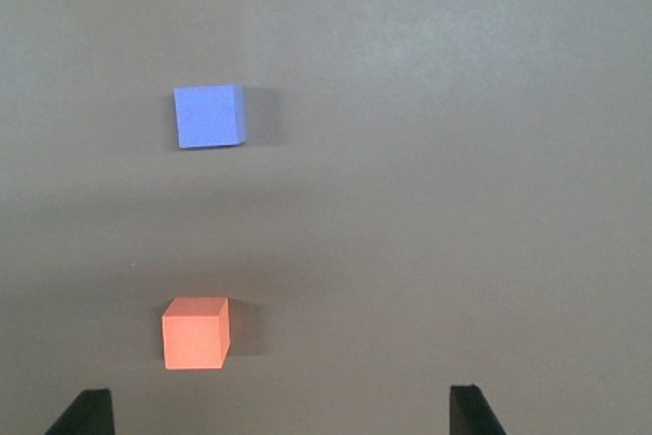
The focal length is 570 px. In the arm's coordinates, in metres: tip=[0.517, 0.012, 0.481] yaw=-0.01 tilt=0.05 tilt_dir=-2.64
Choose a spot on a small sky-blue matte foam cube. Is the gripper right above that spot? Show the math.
Small sky-blue matte foam cube: pixel (209, 111)
Spot straight below the gripper: (325, 181)
Gap right in the picture: about -0.114 m
Gap up in the picture: about 0.079 m
Picture right, in the arm's axes = (cos(yaw), sin(yaw)) = (cos(-0.01), sin(-0.01)) = (1.000, -0.010)
Picture up, in the arm's axes = (-sin(yaw), cos(yaw)) = (0.010, 1.000)
Move = gap right * picture right + gap up * picture up = -0.114 * (1.000, -0.010) + 0.079 * (0.010, 1.000) = (-0.113, 0.080) m
New position = tip + move = (0.517, 0.012) + (-0.113, 0.080) = (0.404, 0.092) m
Length of the move = sqrt((-0.113)^2 + 0.080^2) = 0.138 m
Lined up (within 0.02 m)? 0.138 >= 0.02, so no
